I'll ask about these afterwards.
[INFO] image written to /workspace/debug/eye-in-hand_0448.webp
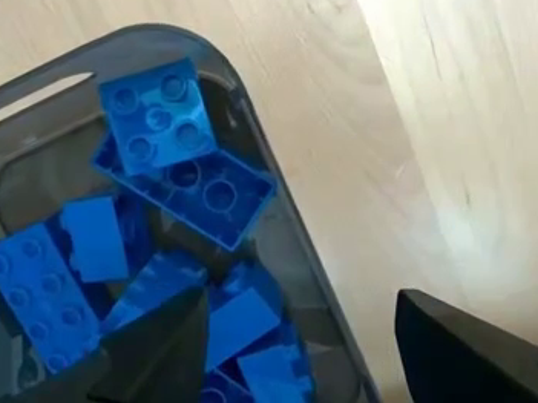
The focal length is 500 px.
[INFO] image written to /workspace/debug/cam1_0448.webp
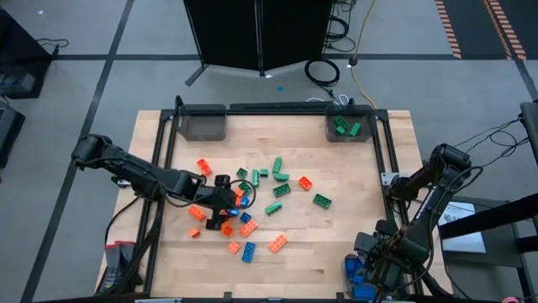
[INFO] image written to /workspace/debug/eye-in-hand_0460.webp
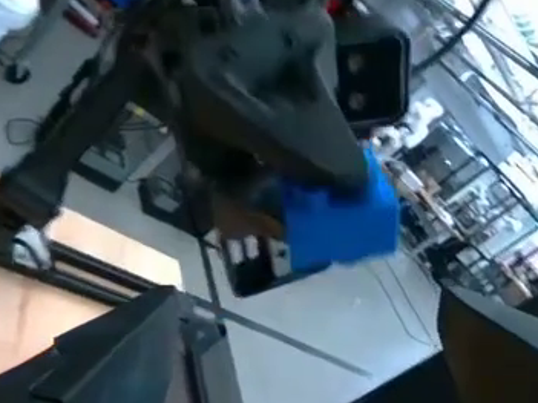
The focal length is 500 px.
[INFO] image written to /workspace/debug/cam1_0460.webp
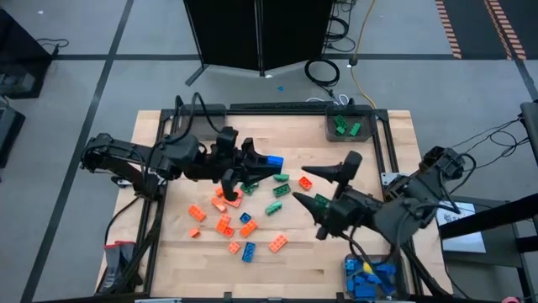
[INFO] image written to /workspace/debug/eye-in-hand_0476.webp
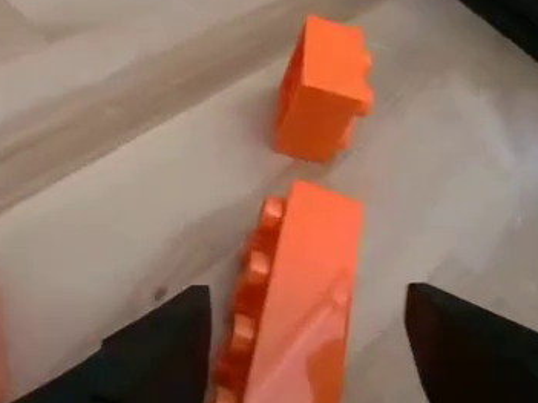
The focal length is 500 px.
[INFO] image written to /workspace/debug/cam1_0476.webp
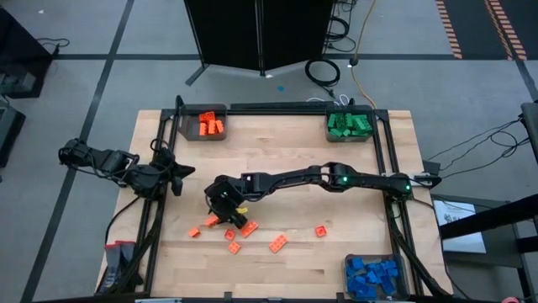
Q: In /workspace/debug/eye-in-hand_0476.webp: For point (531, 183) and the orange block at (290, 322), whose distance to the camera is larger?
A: Point (531, 183).
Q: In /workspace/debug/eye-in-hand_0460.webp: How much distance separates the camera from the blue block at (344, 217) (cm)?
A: 15 cm.
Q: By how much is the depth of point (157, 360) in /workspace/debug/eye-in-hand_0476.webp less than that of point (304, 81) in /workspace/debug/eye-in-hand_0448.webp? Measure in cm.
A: 13 cm.
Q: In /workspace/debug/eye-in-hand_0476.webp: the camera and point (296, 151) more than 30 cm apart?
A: Nope.
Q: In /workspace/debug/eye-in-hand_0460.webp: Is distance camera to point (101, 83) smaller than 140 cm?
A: Yep.
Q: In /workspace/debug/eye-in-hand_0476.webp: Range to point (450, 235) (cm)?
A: 17 cm.
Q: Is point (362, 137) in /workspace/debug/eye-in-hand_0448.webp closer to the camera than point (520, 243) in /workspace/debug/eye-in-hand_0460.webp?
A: Yep.
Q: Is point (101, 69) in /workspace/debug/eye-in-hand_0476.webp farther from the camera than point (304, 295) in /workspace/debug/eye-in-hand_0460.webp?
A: Nope.
